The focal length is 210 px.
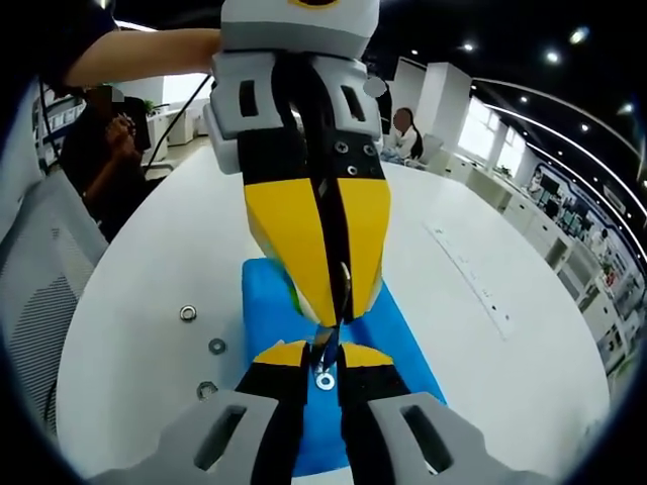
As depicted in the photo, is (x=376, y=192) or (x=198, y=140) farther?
(x=198, y=140)

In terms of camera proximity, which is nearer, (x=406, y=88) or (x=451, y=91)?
(x=451, y=91)

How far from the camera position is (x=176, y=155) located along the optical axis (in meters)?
2.527

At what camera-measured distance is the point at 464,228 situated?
1.493 ft

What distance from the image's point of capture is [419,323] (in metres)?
0.219

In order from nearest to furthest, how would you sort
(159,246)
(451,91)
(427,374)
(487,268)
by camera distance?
(427,374), (159,246), (487,268), (451,91)

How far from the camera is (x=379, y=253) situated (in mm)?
70

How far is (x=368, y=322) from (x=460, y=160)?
3.341m

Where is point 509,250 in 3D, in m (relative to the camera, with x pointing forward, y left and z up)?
(0.438, -0.517, -0.008)

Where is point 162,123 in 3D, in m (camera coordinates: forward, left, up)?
(2.066, 2.422, 1.832)

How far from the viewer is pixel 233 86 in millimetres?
63

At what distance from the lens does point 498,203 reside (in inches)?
95.81

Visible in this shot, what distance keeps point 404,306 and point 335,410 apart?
147 millimetres

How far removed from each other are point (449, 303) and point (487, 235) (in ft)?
1.208

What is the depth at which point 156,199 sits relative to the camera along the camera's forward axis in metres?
0.313

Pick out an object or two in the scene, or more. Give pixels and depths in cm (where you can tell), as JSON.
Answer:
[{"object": "container", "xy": [403, 344], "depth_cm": 15.0}, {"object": "thin metal tweezers", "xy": [330, 344]}]

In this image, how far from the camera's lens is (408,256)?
0.318 m

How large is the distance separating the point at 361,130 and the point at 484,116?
5.809 metres
